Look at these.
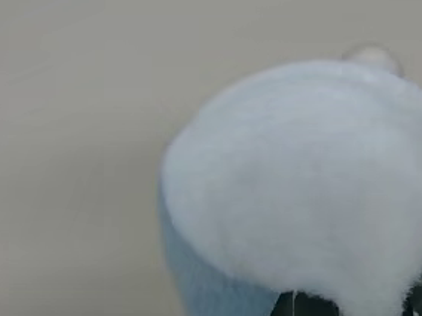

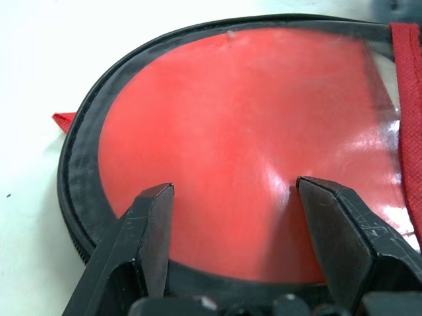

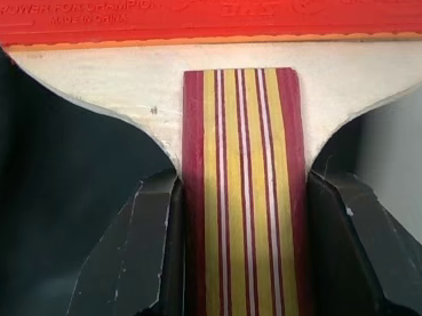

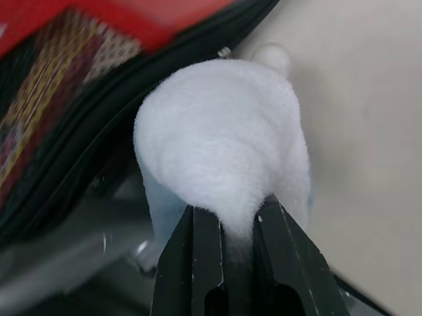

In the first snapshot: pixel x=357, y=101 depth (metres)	0.085
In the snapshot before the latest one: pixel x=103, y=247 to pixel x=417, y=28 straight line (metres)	0.081
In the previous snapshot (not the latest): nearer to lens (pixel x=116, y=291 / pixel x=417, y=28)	pixel x=116, y=291
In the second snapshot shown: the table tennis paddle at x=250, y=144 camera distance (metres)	0.123
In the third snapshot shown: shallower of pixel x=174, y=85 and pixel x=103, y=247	pixel x=103, y=247
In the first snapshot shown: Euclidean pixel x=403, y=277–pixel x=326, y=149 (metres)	0.020
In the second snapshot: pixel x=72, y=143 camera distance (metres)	0.127
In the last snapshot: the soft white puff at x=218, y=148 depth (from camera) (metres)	0.076
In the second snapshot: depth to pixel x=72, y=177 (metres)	0.118
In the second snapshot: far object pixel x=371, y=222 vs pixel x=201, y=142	pixel x=201, y=142
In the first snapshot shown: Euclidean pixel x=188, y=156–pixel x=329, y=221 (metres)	0.027
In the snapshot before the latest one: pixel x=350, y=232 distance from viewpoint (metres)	0.070
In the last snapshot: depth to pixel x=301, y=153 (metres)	0.101
